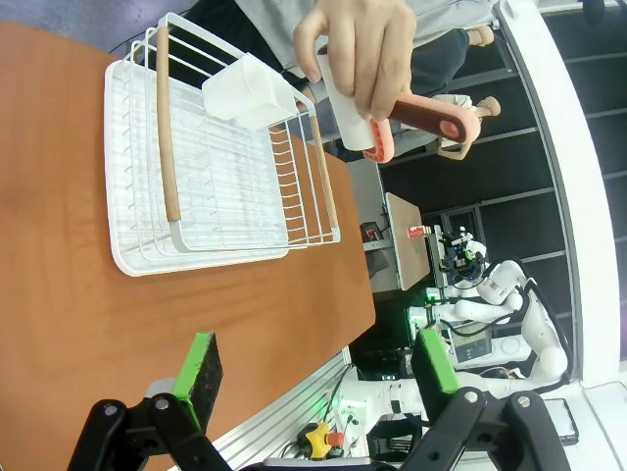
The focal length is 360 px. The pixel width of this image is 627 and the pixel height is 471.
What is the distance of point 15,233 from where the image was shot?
275 millimetres

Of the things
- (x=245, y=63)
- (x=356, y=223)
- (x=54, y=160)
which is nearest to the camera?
(x=54, y=160)

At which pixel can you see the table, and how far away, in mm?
(60, 294), 315 mm

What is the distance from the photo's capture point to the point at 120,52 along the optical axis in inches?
52.91

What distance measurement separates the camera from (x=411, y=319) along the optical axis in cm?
209.5

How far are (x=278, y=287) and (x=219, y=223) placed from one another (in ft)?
0.672

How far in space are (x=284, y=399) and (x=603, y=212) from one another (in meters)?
4.467

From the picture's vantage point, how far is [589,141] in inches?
131.55

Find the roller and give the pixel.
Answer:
(430, 113)

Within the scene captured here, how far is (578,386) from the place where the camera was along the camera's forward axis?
3487mm

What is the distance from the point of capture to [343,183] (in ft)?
3.946

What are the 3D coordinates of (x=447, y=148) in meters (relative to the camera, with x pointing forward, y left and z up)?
(2.922, -1.190, 0.816)

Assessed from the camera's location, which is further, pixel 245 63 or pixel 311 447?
pixel 311 447

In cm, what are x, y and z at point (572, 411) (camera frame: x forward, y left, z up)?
(298.7, -302.5, -198.3)

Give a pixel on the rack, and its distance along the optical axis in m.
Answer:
(147, 266), 0.432 m

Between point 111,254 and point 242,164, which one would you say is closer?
point 111,254

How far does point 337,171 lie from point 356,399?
0.743m

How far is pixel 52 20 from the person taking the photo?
979 millimetres

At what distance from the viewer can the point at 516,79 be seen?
3.977 metres

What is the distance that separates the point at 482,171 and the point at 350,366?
4.113 meters
